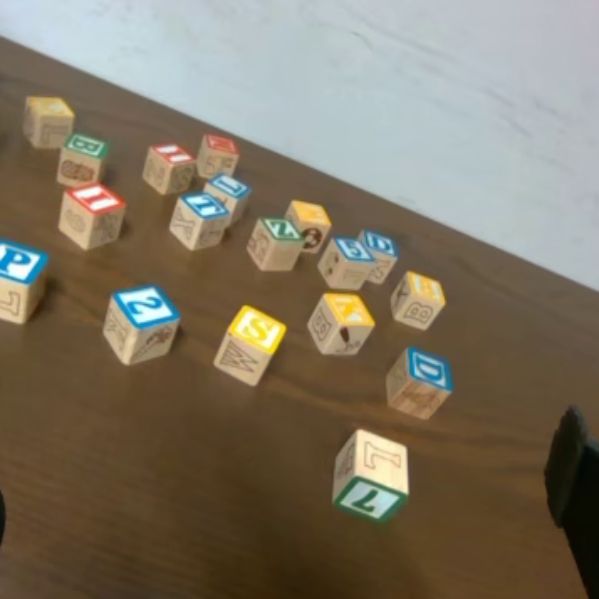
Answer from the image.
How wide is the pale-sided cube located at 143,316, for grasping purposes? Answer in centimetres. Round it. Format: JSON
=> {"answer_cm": 4}
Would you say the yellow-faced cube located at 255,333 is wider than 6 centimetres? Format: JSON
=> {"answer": false}
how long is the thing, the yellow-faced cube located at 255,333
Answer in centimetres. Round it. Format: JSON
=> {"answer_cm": 4}
